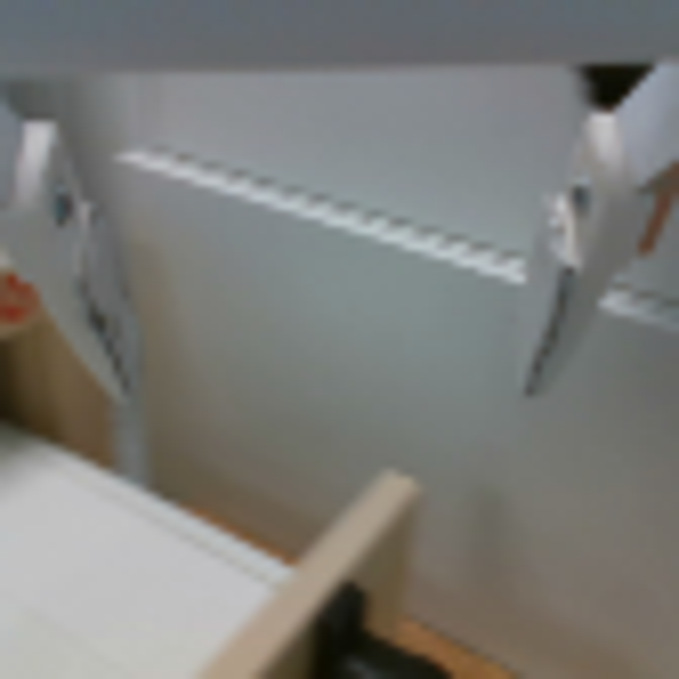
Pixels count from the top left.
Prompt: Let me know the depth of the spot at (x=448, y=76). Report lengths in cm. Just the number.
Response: 38.4

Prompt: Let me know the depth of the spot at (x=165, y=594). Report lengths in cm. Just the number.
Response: 38.1

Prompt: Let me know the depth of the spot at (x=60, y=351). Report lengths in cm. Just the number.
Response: 45.4

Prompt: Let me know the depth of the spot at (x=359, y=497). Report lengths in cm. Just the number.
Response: 48.9

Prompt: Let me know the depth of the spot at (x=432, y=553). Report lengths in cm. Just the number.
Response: 48.3

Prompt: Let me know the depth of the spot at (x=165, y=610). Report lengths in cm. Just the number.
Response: 37.3

